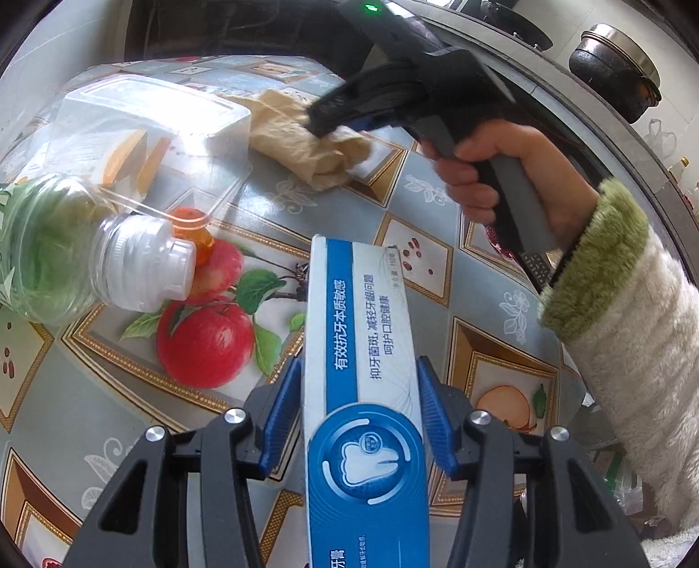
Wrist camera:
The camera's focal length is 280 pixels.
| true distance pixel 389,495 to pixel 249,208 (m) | 0.18 |
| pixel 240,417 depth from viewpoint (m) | 0.07 |
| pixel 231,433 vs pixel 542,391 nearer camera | pixel 231,433 |
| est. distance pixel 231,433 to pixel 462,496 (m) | 0.14 |
